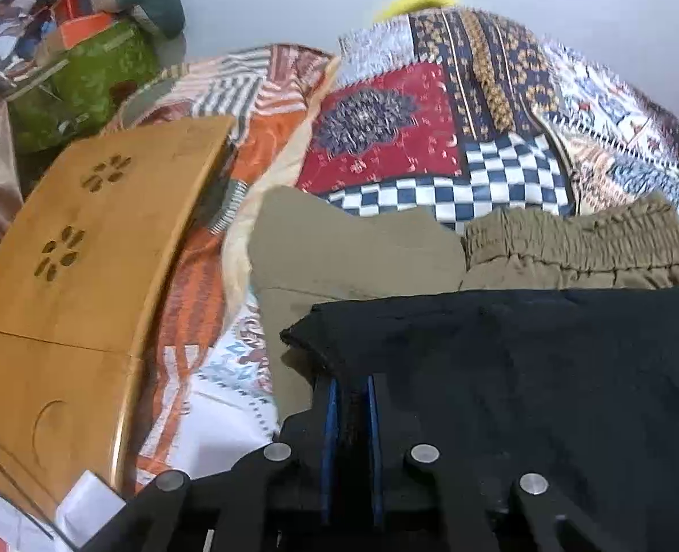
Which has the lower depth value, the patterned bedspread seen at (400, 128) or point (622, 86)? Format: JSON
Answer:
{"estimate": "patterned bedspread seen at (400, 128)"}
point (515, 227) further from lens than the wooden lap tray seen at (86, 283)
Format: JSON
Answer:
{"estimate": false}
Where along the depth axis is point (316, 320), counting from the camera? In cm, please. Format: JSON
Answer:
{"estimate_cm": 15.2}
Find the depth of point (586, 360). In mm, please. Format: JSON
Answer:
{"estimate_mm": 131}
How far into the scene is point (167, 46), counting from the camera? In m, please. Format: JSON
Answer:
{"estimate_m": 1.047}
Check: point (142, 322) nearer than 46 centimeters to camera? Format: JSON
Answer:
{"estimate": true}
